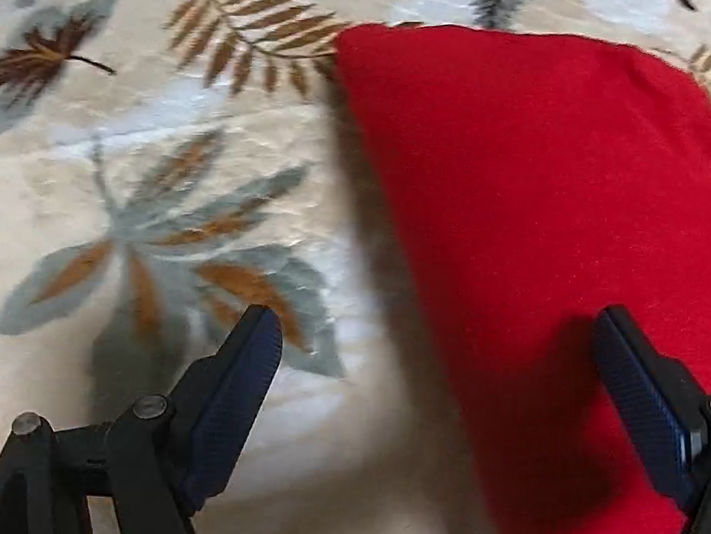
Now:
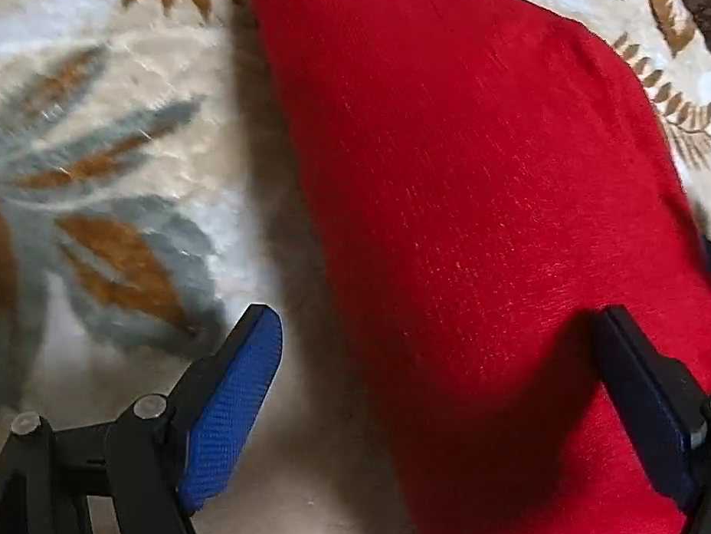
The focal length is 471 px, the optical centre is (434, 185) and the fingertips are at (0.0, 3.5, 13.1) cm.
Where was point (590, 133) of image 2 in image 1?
[648, 149]
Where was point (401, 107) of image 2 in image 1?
[465, 151]
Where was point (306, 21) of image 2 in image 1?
[385, 91]
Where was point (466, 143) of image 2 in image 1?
[521, 174]
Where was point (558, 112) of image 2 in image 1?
[613, 133]
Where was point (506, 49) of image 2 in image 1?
[561, 84]
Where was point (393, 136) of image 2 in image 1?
[459, 177]
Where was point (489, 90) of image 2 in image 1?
[544, 123]
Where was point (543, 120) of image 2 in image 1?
[597, 143]
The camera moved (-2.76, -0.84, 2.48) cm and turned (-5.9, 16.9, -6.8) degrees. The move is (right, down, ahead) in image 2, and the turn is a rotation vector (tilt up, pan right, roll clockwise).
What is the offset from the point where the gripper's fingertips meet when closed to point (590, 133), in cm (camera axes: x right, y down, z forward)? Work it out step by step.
Match in image 1: (648, 149)
Lens distortion: too large to triangulate
Depth by eye ~ 17.0 cm
Right of the camera ~ 5.9 cm
Down from the camera ~ -1.9 cm
Offset = (right, down, depth) - fingertips = (5.9, -1.9, 17.0) - (0.0, 3.5, 13.1) = (5.9, -5.4, 3.9) cm
Would the fingertips close on that exact spot? no
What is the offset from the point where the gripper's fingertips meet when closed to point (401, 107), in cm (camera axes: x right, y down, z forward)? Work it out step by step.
Match in image 1: (465, 151)
Lens distortion: small
Corrected for the turn = (465, 151) rotated by (5.9, -16.9, 6.8) degrees = (331, 96)
Parallax in x = 331 - 401 = -70 px
Pixels from centre = 331 - 434 = -103 px
Depth = (focal length * move right - pixels from centre * move ahead) / parallax = (471 * (-2.76) - (-103) * 2.48) / (-70) = (-1299.96 - (-255.44)) / (-70) = -1044.52 / (-70) = 14.9 cm
Right of the camera = (x - centre x) * depth / focal length = (401 - 434) * 14.9 / 471 = -1.0 cm
Down from the camera = (y - centre y) * depth / focal length = (107 - 185) * 14.9 / 471 = -2.5 cm
Offset = (right, down, depth) - fingertips = (-1.0, -2.5, 14.9) - (0.0, 3.5, 13.1) = (-1.0, -6.0, 1.8) cm
Would the fingertips close on that exact spot? no
